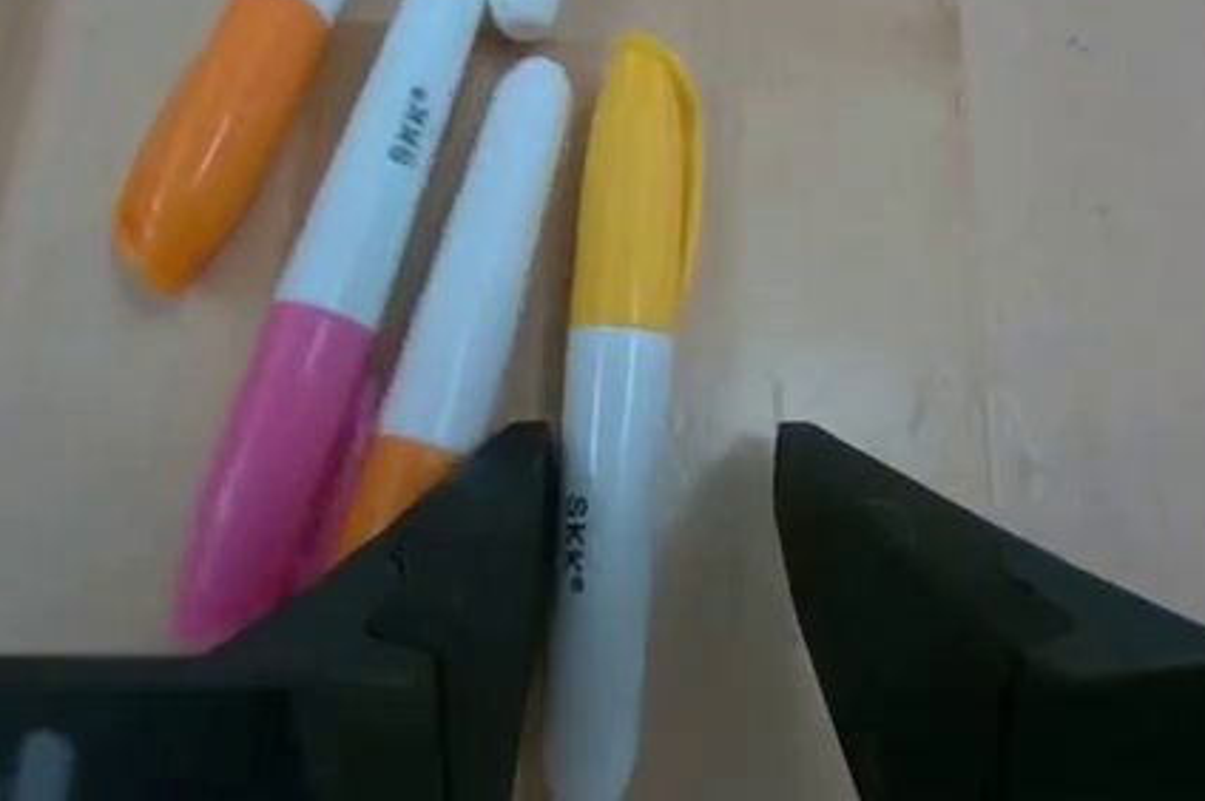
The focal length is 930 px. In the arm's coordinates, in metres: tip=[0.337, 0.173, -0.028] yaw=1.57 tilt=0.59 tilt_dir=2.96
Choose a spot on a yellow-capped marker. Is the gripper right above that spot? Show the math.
Yellow-capped marker: at (618, 390)
Spot straight below the gripper: (659, 450)
Error right in the image ≈ -0.008 m
Error up in the image ≈ 0.004 m
Image right, in the arm's axes = (cos(yaw), sin(yaw)) = (cos(1.57), sin(1.57)) = (0.001, 1.000)
Image up, in the arm's axes = (-sin(yaw), cos(yaw)) = (-1.000, 0.001)
Move = error right · image right + error up · image up = -0.008 · (0.001, 1.000) + 0.004 · (-1.000, 0.001) = (-0.004, -0.008) m
Goal = tip + move = (0.337, 0.173) + (-0.004, -0.008) = (0.333, 0.165) m
Length of the move = √((-0.004)² + (-0.008)²) = 0.009 m
Lined up (within 0.02 m)? 0.009 < 0.02, so yes
